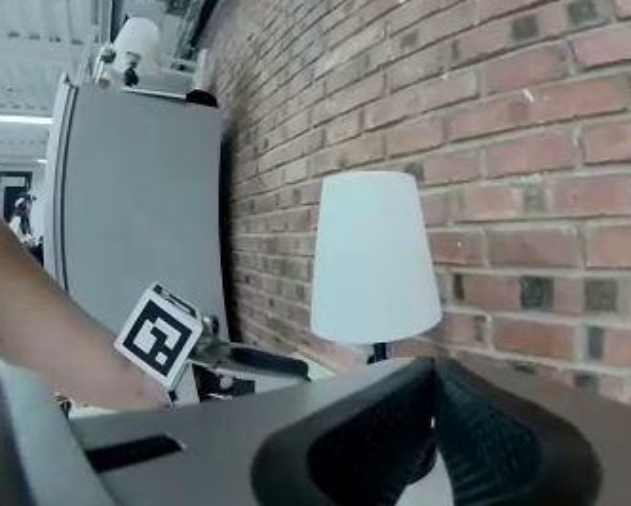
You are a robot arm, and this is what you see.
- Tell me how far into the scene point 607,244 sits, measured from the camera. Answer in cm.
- 19.7 cm
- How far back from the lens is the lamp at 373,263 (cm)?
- 29.5 cm
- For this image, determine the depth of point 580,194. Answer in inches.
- 8.5 in
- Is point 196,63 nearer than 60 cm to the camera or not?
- no
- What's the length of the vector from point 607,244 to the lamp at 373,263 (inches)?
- 10.2 in
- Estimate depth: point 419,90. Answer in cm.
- 39.0 cm
